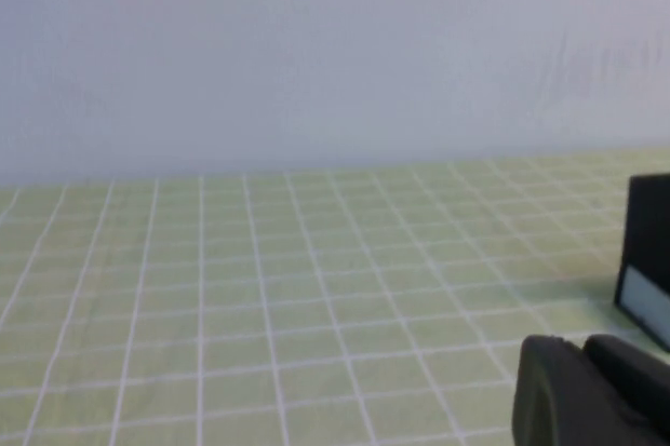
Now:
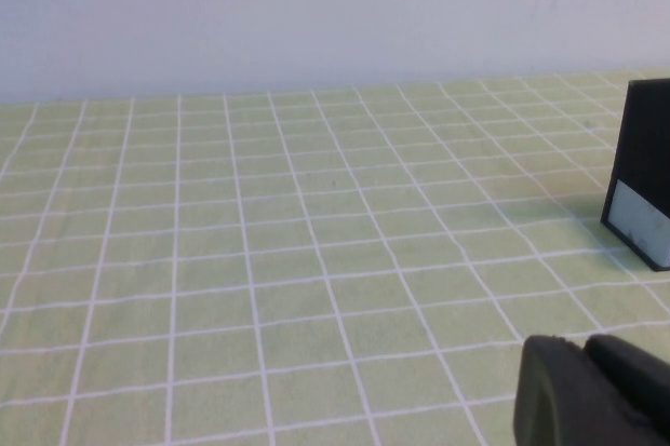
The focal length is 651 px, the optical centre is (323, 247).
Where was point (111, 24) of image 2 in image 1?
[141, 111]
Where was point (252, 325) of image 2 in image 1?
[276, 406]
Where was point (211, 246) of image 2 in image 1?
[235, 326]
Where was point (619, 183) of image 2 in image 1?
[628, 267]
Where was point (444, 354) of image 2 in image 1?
[465, 438]
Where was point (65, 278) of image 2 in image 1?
[96, 358]
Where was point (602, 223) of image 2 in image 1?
[614, 304]
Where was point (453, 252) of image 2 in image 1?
[469, 332]
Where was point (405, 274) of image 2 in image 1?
[424, 356]
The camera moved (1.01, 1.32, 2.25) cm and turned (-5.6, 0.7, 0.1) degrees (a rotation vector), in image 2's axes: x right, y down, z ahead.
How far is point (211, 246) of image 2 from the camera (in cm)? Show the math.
Same point in image 1: (235, 326)
Lens distortion: small
Without the rotation = (235, 326) rotated by (5.6, -0.7, -0.1) degrees = (228, 262)
Shift in x = 228 - 211 = 17 px
Pixels from centre = 228 - 323 = -95 px
Depth = (focal length × move right - pixels from centre × move ahead) / shift = (651 × 1.01 - (-95) × 2.25) / 17 = (657.51 - (-213.75)) / 17 = 871.26 / 17 = 51.3 cm
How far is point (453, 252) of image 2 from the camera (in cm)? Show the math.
Same point in image 1: (469, 332)
Lens distortion: small
Without the rotation = (469, 332) rotated by (5.6, -0.7, -0.1) degrees = (460, 268)
Shift in y = 268 - 252 = 16 px
Pixels from centre = 268 - 247 = 21 px
Depth = (focal length × move down - pixels from centre × move ahead) / shift = (651 × 1.32 - 21 × 2.25) / 16 = (859.32 - 47.25) / 16 = 812.07 / 16 = 50.8 cm
